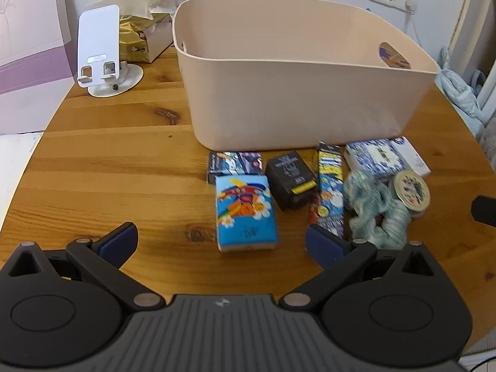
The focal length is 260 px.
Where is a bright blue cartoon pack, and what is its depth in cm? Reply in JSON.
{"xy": [245, 211], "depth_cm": 20.5}
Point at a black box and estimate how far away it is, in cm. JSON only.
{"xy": [291, 181], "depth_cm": 21.2}
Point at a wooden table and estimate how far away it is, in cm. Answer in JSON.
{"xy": [113, 160], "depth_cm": 27.0}
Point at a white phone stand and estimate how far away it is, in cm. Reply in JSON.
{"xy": [101, 50], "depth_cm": 29.9}
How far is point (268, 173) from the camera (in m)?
0.230
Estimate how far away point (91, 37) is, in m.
0.293
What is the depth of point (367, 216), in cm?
16.9
